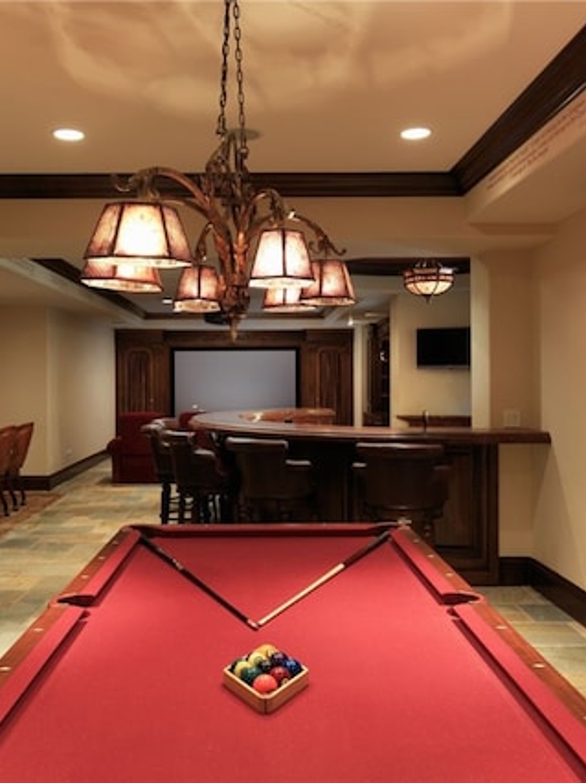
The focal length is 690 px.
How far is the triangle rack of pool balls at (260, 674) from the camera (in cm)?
153.8
